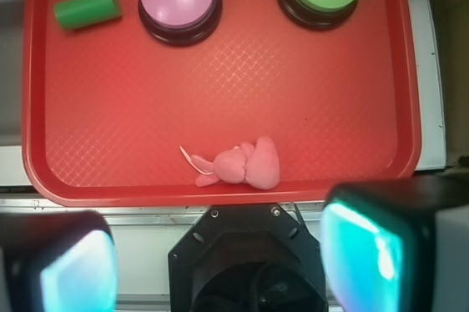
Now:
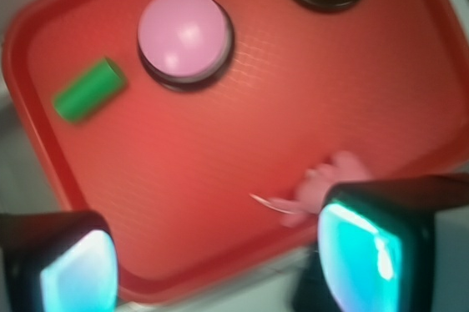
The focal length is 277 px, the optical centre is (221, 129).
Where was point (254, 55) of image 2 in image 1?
[230, 36]
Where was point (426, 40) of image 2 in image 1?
[380, 82]
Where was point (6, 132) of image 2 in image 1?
[9, 20]
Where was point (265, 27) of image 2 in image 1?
[249, 18]
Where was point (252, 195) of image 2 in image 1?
[180, 148]
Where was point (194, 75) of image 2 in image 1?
[170, 24]
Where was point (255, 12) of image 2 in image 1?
[245, 4]
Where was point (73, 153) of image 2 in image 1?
[52, 56]
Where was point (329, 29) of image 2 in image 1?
[299, 41]
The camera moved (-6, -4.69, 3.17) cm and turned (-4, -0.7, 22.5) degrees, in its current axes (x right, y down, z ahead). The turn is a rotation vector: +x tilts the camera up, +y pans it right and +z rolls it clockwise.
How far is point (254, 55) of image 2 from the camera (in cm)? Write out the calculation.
Same point in image 1: (230, 36)
Lens distortion: small
With the camera's turn undone = (230, 36) rotated by (4, 0.7, -22.5) degrees = (193, 18)
Parallax in x = 193 - 254 = -61 px
Pixels from centre = 193 - 221 = -28 px
Depth = (focal length * move right - pixels from centre * move ahead) / parallax = (277 * (-6) - (-28) * 3.17) / (-61) = (-1662 - (-88.76)) / (-61) = -1573.24 / (-61) = 25.8 cm
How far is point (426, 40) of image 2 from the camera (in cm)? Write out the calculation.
Same point in image 1: (380, 82)
Lens distortion: too large to triangulate
Depth ~ 25.2 cm
